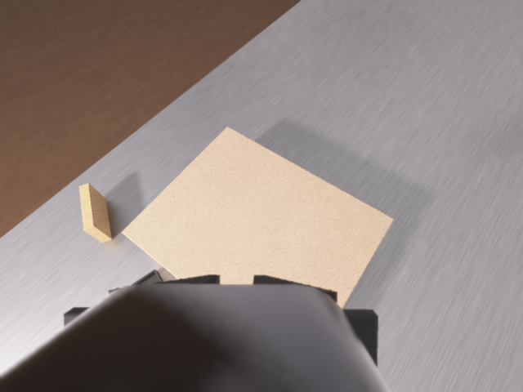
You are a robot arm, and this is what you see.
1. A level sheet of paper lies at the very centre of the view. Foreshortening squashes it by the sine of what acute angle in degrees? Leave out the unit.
61
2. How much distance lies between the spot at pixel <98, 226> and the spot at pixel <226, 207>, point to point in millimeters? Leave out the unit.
179
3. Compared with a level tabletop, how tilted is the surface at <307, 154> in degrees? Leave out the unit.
0
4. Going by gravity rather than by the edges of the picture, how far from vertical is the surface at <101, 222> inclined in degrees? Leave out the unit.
0
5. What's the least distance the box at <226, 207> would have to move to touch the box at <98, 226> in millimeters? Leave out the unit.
56
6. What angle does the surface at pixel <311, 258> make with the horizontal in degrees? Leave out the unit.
0
